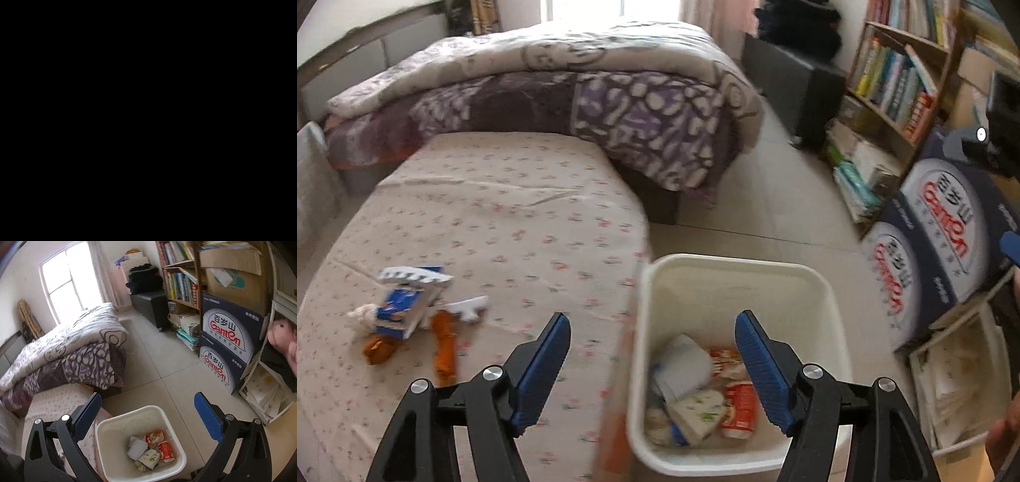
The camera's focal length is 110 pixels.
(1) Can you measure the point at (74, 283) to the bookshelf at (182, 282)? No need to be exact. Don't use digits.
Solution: Two hundred twenty-nine centimetres.
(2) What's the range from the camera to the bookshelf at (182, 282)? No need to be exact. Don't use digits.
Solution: Sixty-eight centimetres.
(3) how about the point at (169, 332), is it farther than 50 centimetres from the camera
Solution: Yes.
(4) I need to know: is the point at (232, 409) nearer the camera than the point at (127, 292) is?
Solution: Yes.
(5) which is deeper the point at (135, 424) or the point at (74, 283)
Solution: The point at (74, 283).
